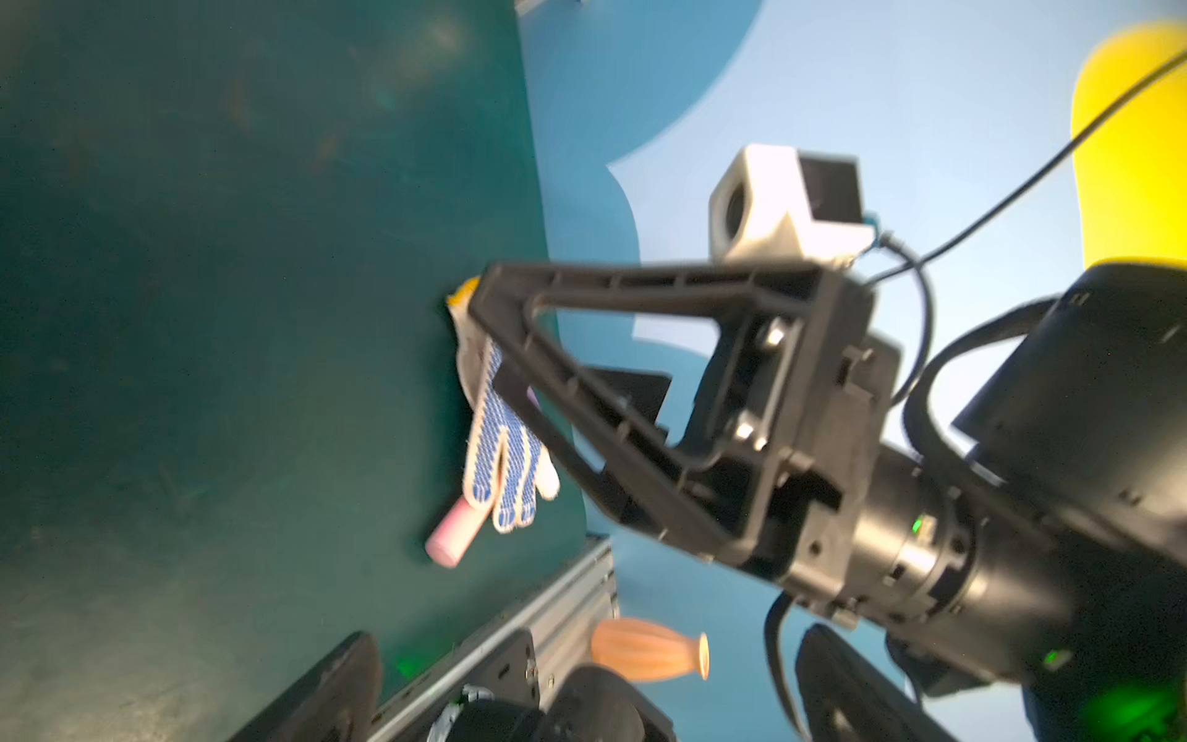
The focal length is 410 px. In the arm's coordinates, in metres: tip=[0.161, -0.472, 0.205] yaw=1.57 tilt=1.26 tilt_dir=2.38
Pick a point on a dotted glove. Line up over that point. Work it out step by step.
Dotted glove: pixel (505, 444)
Spot straight below the gripper: (167, 584)
Gap right in the image: about 0.172 m
Gap up in the image: about 0.080 m
Image right, in the arm's axes = (cos(yaw), sin(yaw)) = (cos(1.57), sin(1.57)) = (0.001, 1.000)
Image up, in the arm's axes = (-sin(yaw), cos(yaw)) = (-1.000, 0.001)
Move = gap right * image right + gap up * image up = 0.172 * (0.001, 1.000) + 0.080 * (-1.000, 0.001) = (-0.080, 0.172) m
Goal = tip + move = (0.161, -0.472) + (-0.080, 0.172) = (0.081, -0.300) m
Distance to move = sqrt((-0.080)^2 + 0.172^2) = 0.190 m
Lined up before moving (within 0.02 m)? 0.190 >= 0.02, so no
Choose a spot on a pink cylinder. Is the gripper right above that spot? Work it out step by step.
Pink cylinder: pixel (452, 533)
Spot straight below the gripper: (167, 584)
Gap right in the image: about 0.144 m
Gap up in the image: about 0.017 m
Image right, in the arm's axes = (cos(yaw), sin(yaw)) = (cos(1.57), sin(1.57)) = (0.001, 1.000)
Image up, in the arm's axes = (-sin(yaw), cos(yaw)) = (-1.000, 0.001)
Move = gap right * image right + gap up * image up = 0.144 * (0.001, 1.000) + 0.017 * (-1.000, 0.001) = (-0.017, 0.144) m
Goal = tip + move = (0.161, -0.472) + (-0.017, 0.144) = (0.144, -0.328) m
Distance to move = sqrt((-0.017)^2 + 0.144^2) = 0.145 m
Lined up (within 0.02 m)? 0.145 >= 0.02, so no
